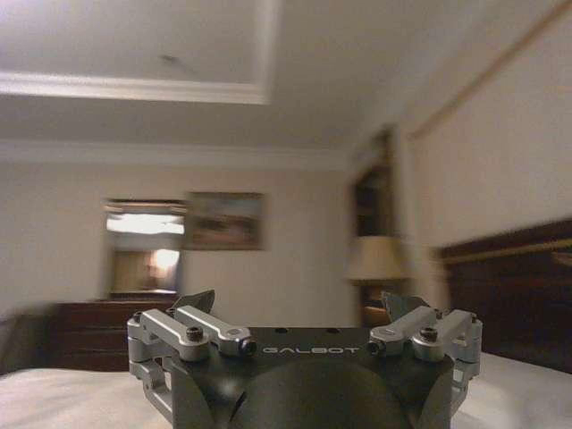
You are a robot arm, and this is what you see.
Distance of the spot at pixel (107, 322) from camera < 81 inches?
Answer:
No
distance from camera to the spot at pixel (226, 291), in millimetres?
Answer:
Roughly 3265 millimetres from the viewpoint.
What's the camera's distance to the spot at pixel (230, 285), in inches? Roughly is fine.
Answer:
Roughly 129 inches.
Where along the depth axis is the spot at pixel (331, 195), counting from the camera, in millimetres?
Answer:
Somewhere near 3593 millimetres.
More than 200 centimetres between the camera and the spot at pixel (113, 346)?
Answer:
Yes
